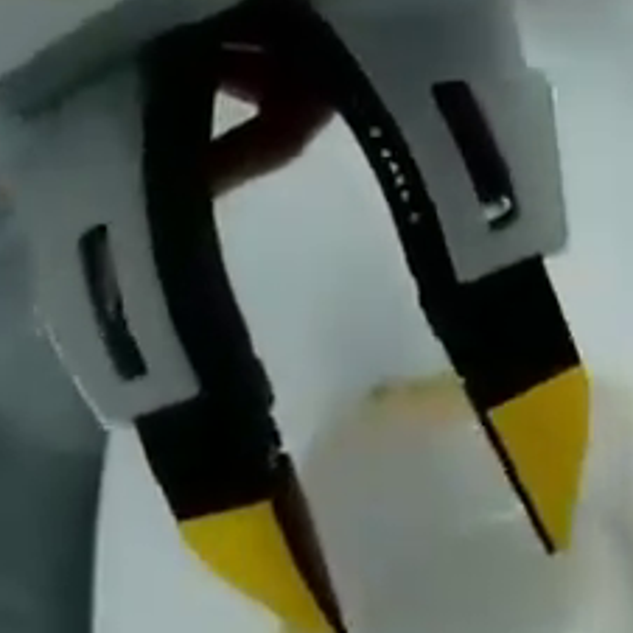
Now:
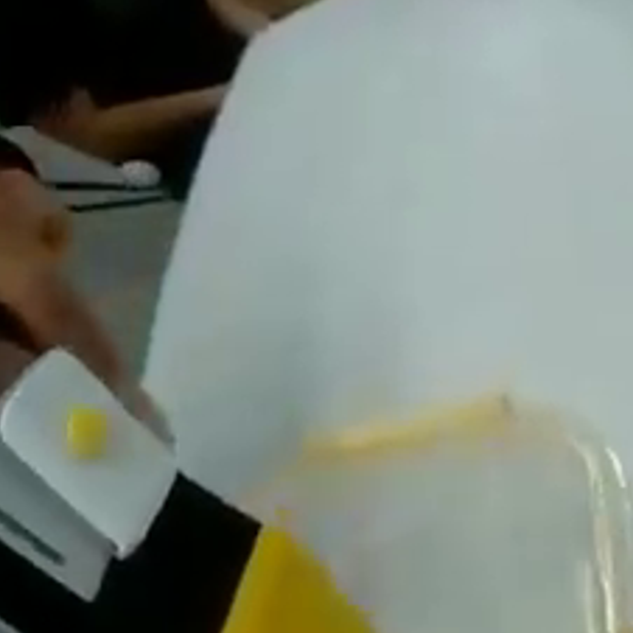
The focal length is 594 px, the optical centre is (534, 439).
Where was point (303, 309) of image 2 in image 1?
[297, 316]
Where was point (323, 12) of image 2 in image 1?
hidden
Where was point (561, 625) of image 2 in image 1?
[566, 577]
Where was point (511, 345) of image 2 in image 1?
hidden
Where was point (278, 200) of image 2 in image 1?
[263, 221]
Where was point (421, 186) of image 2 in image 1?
hidden
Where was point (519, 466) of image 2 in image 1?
hidden
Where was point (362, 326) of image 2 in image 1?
[359, 332]
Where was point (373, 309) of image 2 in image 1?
[369, 318]
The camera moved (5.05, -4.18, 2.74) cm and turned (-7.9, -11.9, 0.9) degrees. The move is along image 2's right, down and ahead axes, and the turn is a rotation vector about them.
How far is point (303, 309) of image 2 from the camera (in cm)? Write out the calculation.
In image 1: (297, 316)
Lens distortion: too large to triangulate
Estimated depth ≈ 28.1 cm
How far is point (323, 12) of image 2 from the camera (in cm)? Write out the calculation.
In image 1: hidden, so can't triangulate
Estimated depth ≈ 44.4 cm
